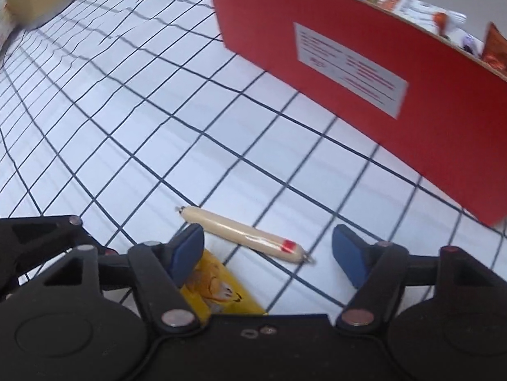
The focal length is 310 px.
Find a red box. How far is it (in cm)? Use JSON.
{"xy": [440, 134], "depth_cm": 15.4}
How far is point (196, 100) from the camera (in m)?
0.252
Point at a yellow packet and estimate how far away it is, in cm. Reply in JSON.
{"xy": [219, 290], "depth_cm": 14.6}
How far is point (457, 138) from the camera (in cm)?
14.4
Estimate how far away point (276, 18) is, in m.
0.191
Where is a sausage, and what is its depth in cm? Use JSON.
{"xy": [245, 235], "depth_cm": 17.9}
